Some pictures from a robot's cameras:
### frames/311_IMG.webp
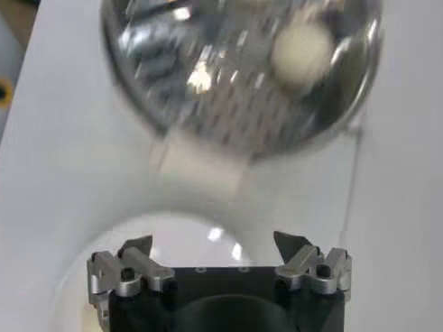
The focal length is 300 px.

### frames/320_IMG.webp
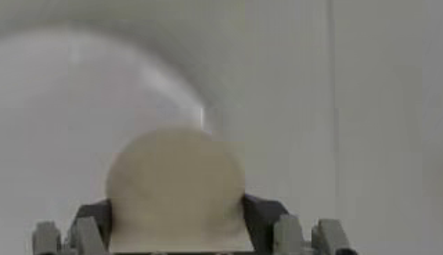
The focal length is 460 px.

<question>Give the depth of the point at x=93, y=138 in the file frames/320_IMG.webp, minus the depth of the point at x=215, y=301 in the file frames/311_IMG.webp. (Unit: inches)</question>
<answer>11.0</answer>
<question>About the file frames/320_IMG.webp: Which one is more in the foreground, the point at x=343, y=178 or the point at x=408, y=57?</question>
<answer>point at x=408, y=57</answer>
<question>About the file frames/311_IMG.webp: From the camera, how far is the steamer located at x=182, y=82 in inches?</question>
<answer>12.9</answer>
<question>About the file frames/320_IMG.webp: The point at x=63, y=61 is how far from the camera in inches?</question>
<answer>15.3</answer>
